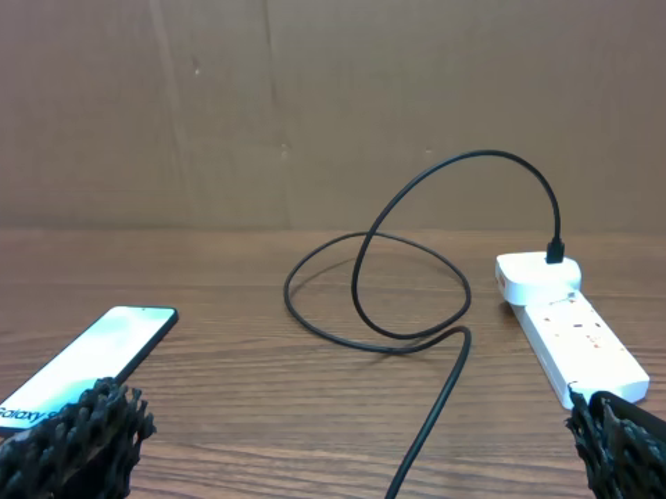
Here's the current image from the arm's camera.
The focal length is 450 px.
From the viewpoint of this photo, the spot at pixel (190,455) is 312mm away.
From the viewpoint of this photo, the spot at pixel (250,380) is 373mm away.
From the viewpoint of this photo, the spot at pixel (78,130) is 643mm away.
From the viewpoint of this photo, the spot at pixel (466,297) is 451mm away.
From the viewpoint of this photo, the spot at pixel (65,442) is 75mm away.
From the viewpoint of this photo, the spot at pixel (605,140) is 524mm away.
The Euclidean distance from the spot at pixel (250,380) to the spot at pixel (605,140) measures 491mm.
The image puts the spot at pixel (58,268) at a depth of 594mm.
